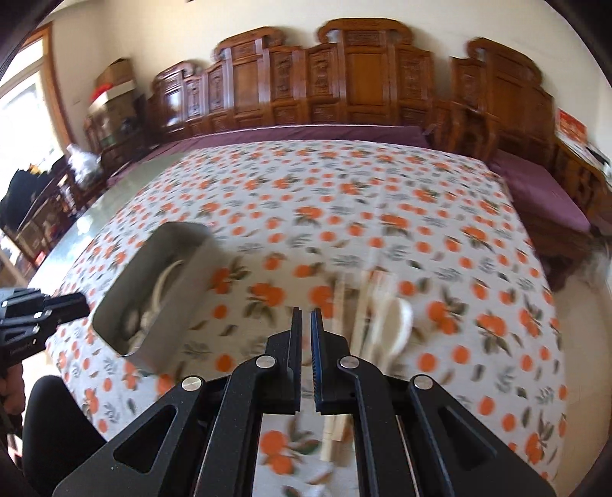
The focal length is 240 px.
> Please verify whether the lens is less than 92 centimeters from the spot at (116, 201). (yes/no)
yes
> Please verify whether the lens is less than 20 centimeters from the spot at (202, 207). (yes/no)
no
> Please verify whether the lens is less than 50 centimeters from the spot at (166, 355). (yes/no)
yes
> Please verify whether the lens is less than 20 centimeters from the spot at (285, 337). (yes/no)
yes
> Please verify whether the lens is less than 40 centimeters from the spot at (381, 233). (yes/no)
yes
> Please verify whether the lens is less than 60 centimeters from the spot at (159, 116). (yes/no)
no
